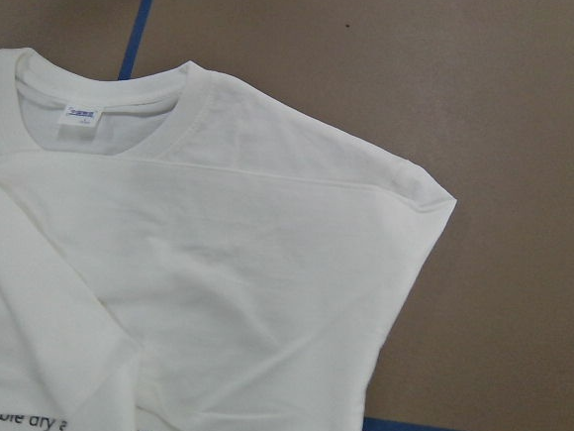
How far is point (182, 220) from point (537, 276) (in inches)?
10.67

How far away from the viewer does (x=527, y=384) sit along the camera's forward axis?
0.314 metres

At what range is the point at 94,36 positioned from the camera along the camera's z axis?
41.1 cm

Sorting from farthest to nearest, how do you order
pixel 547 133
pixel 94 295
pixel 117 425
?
pixel 547 133 > pixel 94 295 > pixel 117 425

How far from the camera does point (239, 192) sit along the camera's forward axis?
1.184ft

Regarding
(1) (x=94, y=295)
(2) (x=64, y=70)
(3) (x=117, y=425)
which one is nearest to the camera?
(3) (x=117, y=425)

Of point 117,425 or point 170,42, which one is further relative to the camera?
point 170,42

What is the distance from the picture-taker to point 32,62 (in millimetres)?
403

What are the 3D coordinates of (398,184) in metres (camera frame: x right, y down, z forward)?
(0.087, -0.024, 0.354)

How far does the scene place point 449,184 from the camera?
1.179 feet

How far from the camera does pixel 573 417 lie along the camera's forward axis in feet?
1.006

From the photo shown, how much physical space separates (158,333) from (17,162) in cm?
18.5

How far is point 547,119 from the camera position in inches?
14.68

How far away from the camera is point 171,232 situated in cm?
35.3

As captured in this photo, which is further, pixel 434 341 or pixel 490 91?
pixel 490 91

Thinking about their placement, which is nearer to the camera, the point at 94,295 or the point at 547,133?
the point at 94,295

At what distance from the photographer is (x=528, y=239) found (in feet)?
1.129

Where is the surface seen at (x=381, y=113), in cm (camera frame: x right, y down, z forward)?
(7.9, -8.5, 37.9)

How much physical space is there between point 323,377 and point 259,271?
0.283ft

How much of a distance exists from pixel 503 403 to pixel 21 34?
49.6 cm

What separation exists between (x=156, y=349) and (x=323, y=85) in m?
0.247

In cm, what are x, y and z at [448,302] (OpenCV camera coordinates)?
(11.8, 6.4, 33.2)

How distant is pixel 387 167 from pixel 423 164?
31 millimetres
